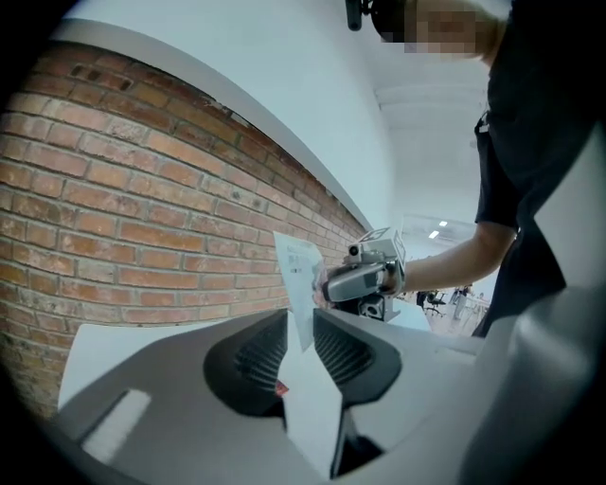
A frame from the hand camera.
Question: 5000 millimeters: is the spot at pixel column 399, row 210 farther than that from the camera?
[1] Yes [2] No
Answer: 2

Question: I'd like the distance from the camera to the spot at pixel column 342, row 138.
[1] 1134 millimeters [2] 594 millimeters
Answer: 2

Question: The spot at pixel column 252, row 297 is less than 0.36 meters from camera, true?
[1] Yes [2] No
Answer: 2

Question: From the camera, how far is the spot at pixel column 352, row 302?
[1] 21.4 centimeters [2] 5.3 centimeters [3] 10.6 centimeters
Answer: 1

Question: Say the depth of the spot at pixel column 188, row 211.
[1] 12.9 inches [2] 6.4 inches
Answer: 1

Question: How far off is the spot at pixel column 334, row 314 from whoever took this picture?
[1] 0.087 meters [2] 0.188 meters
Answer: 1

